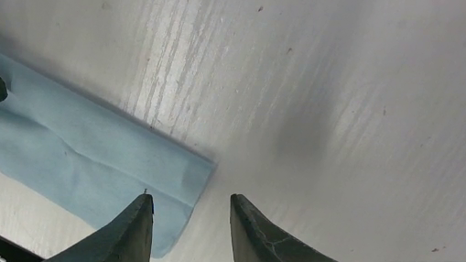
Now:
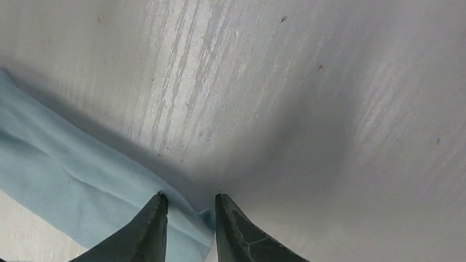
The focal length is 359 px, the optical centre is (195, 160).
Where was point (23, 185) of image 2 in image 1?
[22, 158]
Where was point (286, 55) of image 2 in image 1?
[261, 39]
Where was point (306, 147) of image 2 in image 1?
[278, 119]
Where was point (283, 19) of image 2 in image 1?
[260, 9]
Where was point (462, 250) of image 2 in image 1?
[406, 206]
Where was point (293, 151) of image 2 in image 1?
[267, 122]
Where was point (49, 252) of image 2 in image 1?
[43, 224]
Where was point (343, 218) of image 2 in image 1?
[309, 181]
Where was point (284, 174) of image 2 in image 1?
[259, 142]
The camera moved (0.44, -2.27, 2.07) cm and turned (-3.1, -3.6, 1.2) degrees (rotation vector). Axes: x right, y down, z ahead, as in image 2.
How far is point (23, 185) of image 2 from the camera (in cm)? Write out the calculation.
Match in image 1: (22, 158)
Lens distortion: small
Corrected for the turn = (22, 158) rotated by (3.1, 3.6, -1.2) degrees = (49, 142)
Shift in y = 142 - 185 = -43 px
Pixels from centre = 142 - 160 = -18 px
Depth = (focal length * move down - pixels from centre * move ahead) / shift = (359 * (-2.27) - (-18) * 2.07) / (-43) = (-814.93 - (-37.26)) / (-43) = -777.67 / (-43) = 18.1 cm
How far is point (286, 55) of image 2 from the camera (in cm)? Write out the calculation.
Match in image 1: (261, 39)
Lens distortion: small
Corrected for the turn = (261, 39) rotated by (3.1, 3.6, -1.2) degrees = (283, 13)
Shift in y = 13 - 55 = -42 px
Pixels from centre = 13 - 160 = -147 px
Depth = (focal length * move down - pixels from centre * move ahead) / shift = (359 * (-2.27) - (-147) * 2.07) / (-42) = (-814.93 - (-304.29)) / (-42) = -510.64 / (-42) = 12.2 cm
